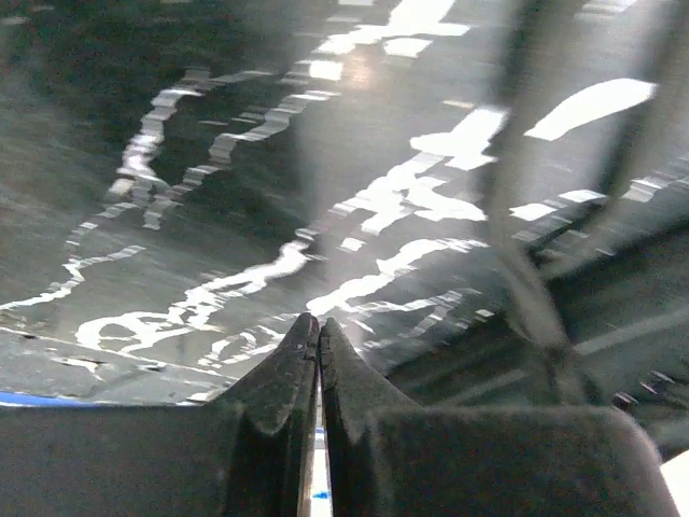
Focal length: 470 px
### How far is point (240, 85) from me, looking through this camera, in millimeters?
80 mm.

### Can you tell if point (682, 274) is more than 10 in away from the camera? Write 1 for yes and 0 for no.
0

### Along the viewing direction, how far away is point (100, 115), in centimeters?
7.9 cm.

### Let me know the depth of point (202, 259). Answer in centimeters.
12.5 cm.

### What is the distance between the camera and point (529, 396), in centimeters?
19.6 cm.

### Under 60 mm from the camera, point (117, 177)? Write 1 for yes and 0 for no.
0

